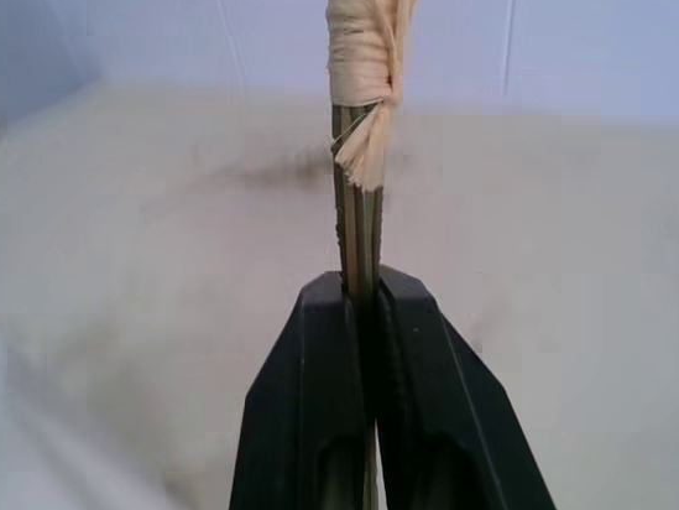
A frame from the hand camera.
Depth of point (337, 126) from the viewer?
Approximately 7.7 cm.
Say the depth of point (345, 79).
Approximately 7.6 cm.
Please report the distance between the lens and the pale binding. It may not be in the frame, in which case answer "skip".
Approximately 7.5 cm.
